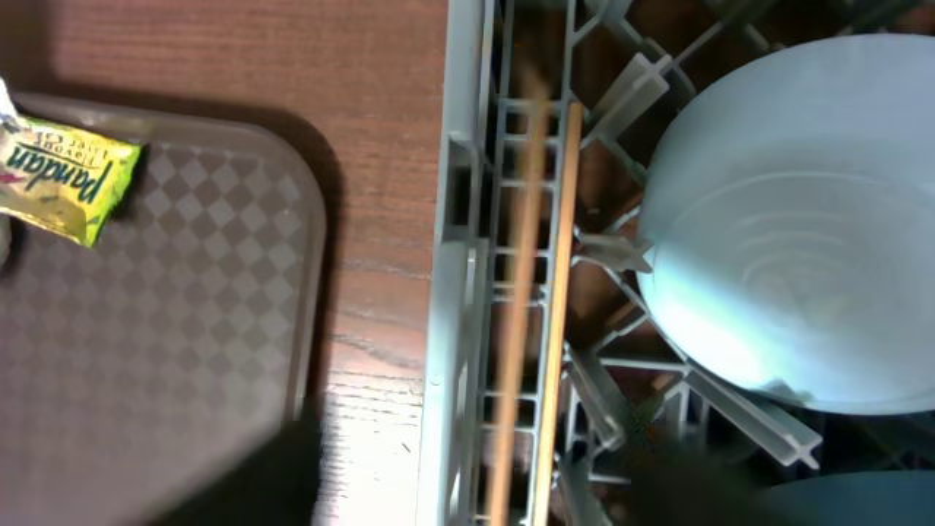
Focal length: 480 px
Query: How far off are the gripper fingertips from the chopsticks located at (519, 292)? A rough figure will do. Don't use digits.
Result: Thirteen centimetres
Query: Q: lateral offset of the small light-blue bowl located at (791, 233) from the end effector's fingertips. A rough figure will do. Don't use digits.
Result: Right by nine centimetres
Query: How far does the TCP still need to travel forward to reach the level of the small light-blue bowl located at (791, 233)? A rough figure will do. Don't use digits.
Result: Five centimetres
